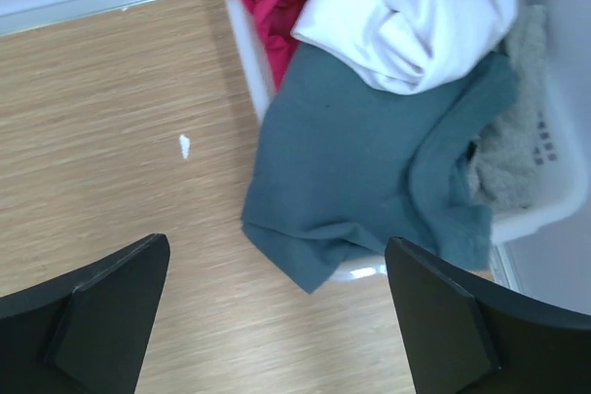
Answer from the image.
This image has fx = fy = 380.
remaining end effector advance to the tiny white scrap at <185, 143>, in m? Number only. 0.249
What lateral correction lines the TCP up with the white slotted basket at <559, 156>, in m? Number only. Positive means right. 0.255
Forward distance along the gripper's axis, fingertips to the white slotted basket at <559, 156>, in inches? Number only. 6.7
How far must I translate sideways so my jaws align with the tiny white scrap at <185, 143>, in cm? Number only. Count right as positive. -10.9
